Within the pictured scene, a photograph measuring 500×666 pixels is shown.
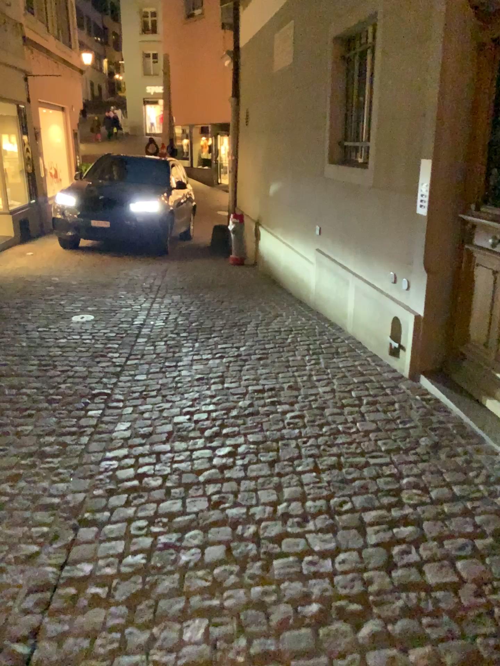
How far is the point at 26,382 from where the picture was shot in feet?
11.9

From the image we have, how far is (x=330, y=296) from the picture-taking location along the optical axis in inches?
191

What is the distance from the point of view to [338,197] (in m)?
4.63

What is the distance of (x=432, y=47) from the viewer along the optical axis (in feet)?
9.36

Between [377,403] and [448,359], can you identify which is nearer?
[377,403]

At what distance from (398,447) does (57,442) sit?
1.72 meters

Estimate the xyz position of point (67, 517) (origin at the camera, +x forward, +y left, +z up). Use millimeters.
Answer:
(2230, 736, -781)

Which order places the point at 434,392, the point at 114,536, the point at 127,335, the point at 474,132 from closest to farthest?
the point at 114,536, the point at 474,132, the point at 434,392, the point at 127,335

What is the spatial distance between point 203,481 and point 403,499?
0.85 metres

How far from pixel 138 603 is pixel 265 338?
2815 millimetres

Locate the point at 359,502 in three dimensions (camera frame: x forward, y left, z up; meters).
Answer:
(2.19, -0.44, -0.70)

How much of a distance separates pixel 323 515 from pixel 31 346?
3.02 metres

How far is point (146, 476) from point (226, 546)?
2.14 feet

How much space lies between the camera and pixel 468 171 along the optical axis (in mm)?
2955

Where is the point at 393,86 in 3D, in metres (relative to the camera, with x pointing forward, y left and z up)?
(3.42, -0.90, 1.49)

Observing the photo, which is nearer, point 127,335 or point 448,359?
point 448,359

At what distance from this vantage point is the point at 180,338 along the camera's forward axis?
14.8 ft

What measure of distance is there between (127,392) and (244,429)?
3.10ft

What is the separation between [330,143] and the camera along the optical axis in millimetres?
4867

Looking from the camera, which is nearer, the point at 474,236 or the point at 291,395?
the point at 474,236

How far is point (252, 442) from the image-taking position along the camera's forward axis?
2.74 metres

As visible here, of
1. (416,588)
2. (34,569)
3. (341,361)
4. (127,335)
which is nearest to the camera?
(416,588)

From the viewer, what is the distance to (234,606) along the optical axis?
1.71 metres
